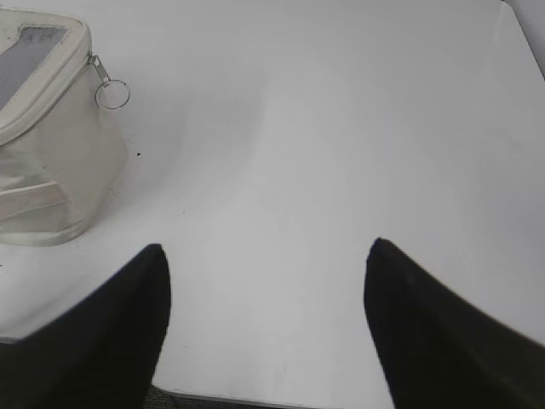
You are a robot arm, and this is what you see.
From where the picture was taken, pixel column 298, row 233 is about 15.4 inches away.
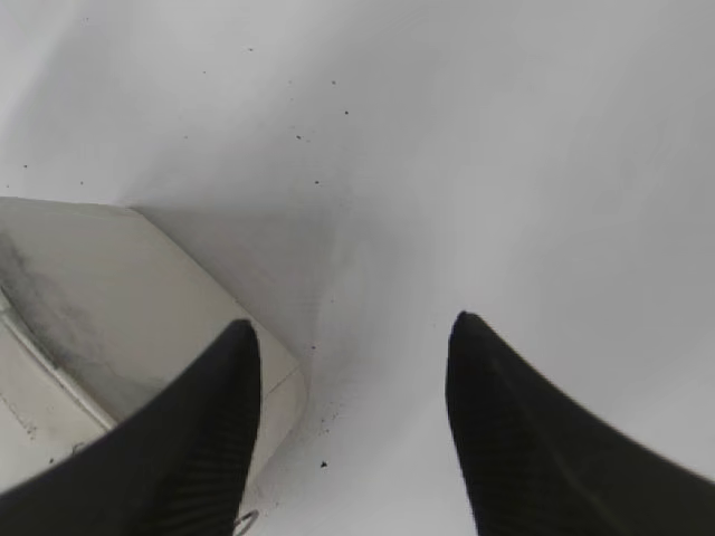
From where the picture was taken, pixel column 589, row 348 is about 11.5 inches away.
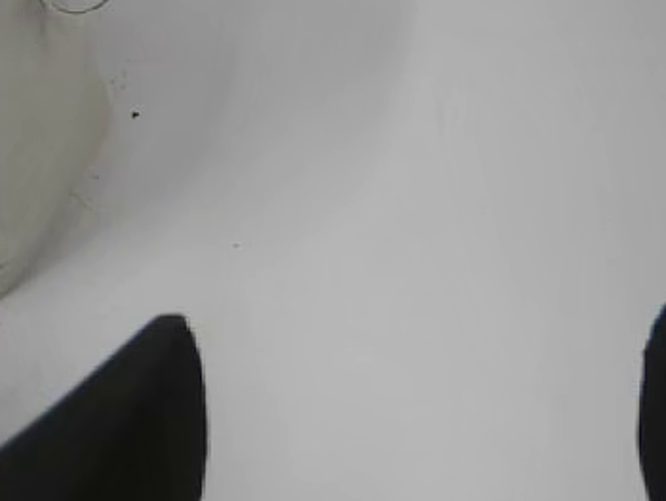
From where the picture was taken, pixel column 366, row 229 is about 16.1 inches away.
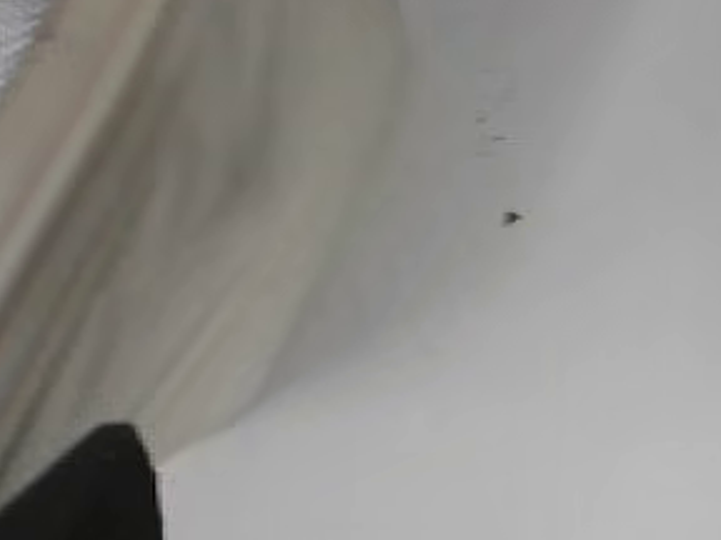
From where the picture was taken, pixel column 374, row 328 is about 12.3 inches away.
